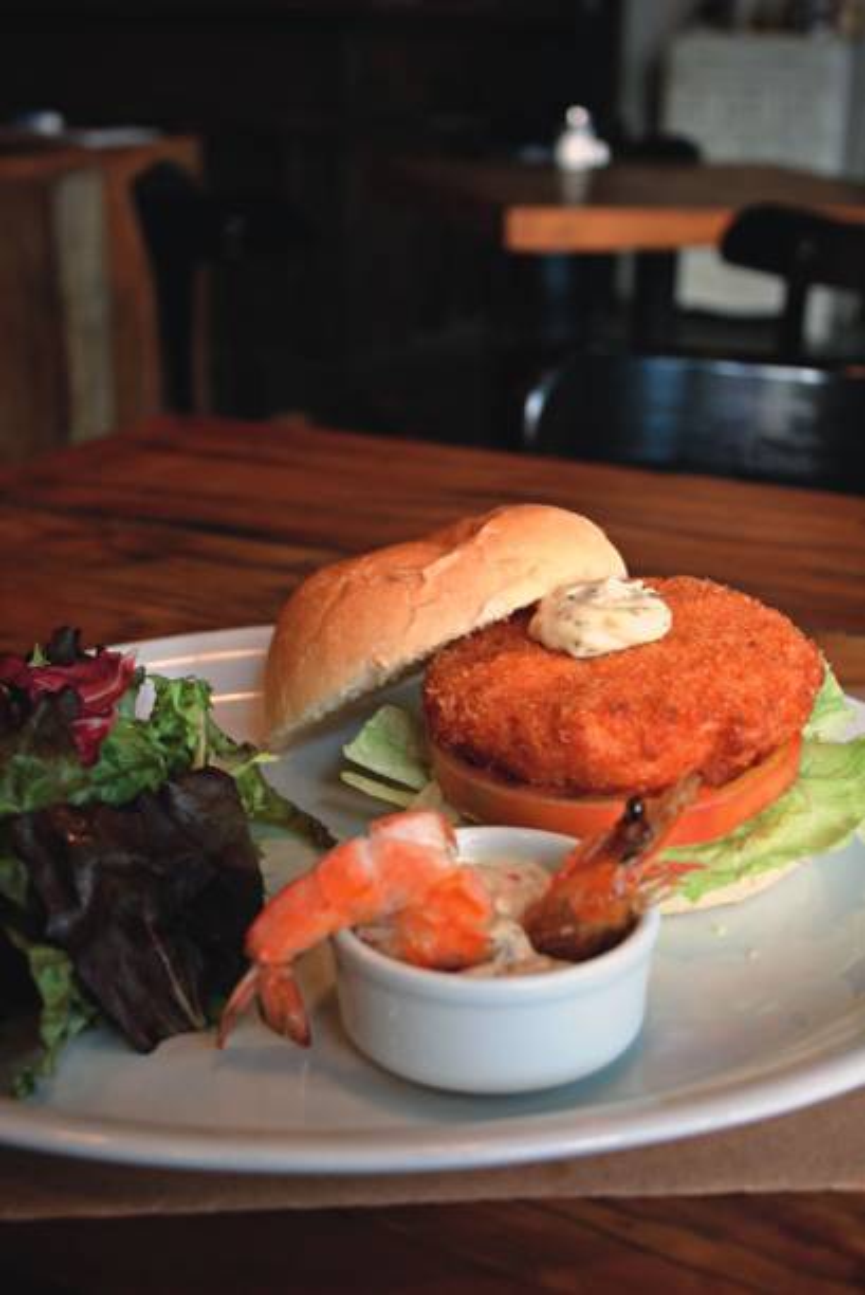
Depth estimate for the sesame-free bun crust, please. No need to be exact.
65 cm
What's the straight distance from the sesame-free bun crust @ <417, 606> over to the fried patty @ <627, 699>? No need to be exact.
7 cm
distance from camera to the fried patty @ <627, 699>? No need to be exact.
61 cm
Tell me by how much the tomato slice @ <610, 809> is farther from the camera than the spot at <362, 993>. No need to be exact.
8 cm
